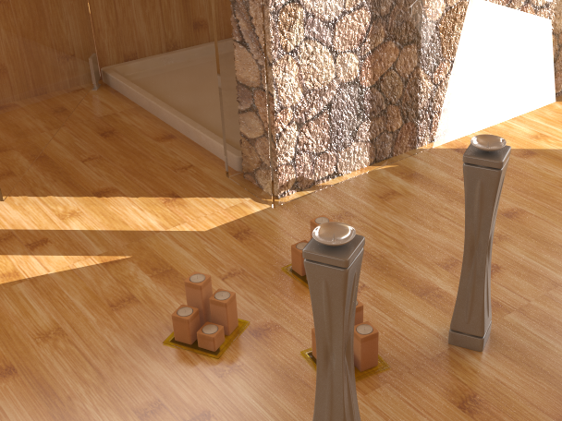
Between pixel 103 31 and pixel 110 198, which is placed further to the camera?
pixel 103 31

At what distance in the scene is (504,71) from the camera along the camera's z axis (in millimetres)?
2680

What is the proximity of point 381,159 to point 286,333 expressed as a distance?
2.80 feet

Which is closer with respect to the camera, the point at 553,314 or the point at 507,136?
the point at 553,314

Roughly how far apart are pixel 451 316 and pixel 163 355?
651 mm

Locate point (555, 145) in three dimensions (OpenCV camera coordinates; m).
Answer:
(0.89, -0.21, 2.61)

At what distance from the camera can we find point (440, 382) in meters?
1.66

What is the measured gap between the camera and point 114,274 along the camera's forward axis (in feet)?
6.77

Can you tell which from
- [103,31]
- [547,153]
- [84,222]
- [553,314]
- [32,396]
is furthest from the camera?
[103,31]

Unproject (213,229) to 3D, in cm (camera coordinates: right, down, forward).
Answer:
(-18, 5, 223)

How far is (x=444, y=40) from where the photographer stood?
8.06ft

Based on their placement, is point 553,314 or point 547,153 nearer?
point 553,314

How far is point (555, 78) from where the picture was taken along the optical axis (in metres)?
2.86

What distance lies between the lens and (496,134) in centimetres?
269

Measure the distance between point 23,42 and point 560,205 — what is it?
5.37ft

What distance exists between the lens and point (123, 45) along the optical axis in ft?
10.7

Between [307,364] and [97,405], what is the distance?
43 centimetres

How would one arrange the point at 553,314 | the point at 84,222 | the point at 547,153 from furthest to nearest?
the point at 547,153, the point at 84,222, the point at 553,314

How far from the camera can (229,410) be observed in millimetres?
1625

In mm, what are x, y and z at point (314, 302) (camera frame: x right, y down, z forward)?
(55, 149, 1324)

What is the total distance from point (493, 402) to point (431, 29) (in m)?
1.22

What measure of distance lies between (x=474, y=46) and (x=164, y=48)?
135cm

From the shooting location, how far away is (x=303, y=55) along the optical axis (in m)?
2.17
